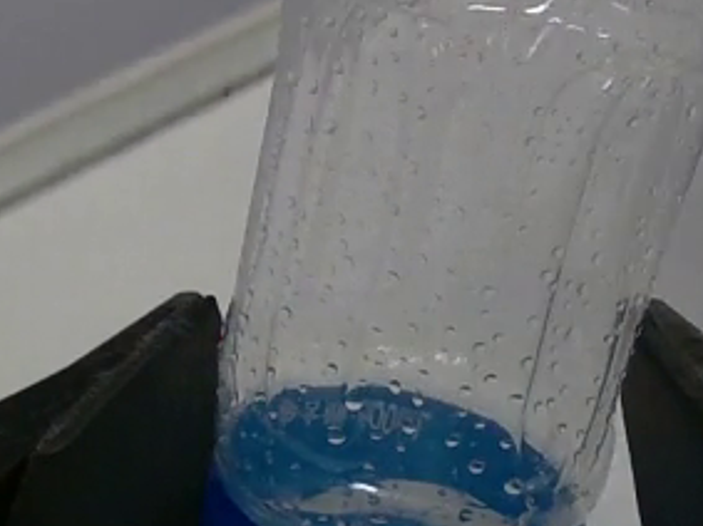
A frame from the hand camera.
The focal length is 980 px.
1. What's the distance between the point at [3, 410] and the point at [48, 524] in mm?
~20 millimetres
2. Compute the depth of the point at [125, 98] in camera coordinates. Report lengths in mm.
~469 millimetres
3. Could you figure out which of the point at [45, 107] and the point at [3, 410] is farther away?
the point at [45, 107]
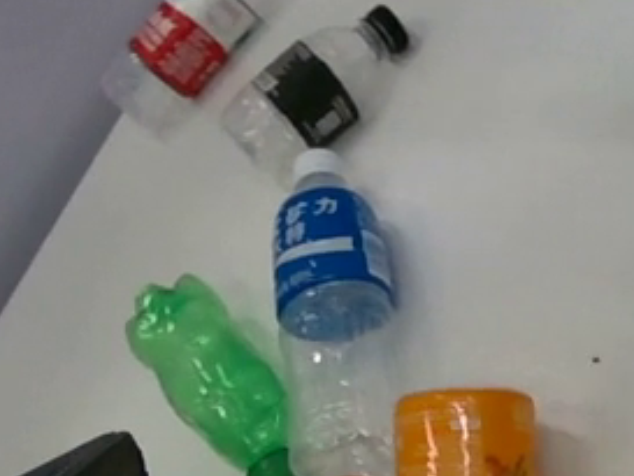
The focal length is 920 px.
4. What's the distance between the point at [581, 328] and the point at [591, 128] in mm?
~120 millimetres
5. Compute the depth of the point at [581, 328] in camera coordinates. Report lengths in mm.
~434 millimetres
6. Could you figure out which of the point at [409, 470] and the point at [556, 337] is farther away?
the point at [556, 337]
